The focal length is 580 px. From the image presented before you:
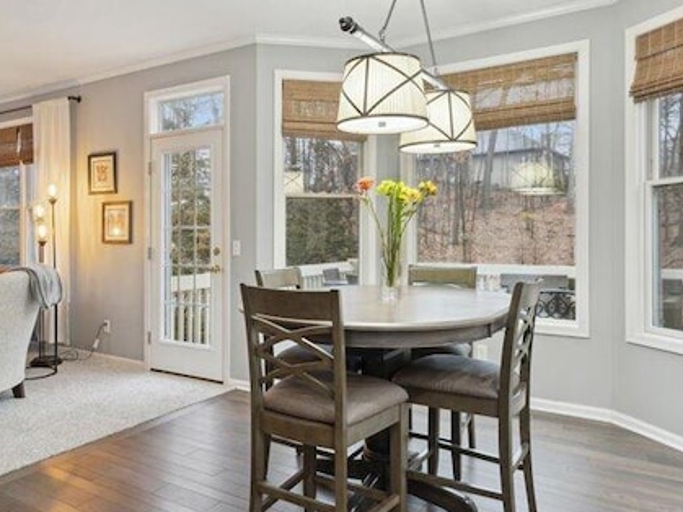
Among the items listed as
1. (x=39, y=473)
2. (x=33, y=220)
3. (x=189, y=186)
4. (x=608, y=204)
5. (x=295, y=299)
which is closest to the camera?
(x=295, y=299)

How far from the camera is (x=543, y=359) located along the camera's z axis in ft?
13.6

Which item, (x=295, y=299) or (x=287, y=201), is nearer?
(x=295, y=299)

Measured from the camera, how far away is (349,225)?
4643 mm

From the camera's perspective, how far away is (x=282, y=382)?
226cm

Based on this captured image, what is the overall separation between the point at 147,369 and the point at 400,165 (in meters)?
2.74

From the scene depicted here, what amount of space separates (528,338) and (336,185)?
2444 millimetres

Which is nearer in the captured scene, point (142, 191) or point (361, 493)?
point (361, 493)

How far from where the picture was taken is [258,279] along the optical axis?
2.93 meters

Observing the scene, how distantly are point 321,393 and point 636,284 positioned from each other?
2.55 m

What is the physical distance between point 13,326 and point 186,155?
6.31 feet

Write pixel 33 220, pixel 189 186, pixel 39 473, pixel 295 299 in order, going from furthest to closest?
pixel 33 220, pixel 189 186, pixel 39 473, pixel 295 299

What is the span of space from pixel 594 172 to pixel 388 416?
2.56 metres

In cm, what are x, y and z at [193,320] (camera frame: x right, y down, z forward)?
(-124, 54, 475)

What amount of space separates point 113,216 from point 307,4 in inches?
104

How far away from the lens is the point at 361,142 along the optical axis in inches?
183

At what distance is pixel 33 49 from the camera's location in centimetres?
443

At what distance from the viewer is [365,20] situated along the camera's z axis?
13.5 feet

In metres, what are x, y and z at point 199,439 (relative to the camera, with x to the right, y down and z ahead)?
(-0.83, 1.06, 3.32)

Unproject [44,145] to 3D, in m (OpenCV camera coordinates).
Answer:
(-2.93, -1.09, 5.40)

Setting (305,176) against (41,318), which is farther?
(41,318)

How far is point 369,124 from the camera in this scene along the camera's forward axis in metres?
2.47

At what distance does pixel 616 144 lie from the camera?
12.6 ft
